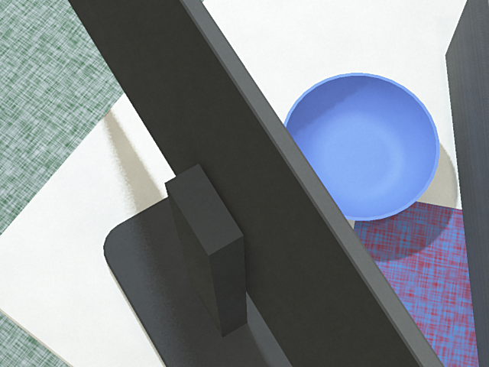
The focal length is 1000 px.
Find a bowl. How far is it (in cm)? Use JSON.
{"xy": [366, 143], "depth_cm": 92.7}
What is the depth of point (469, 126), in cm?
86.7
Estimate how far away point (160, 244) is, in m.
0.891
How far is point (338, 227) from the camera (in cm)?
39.4
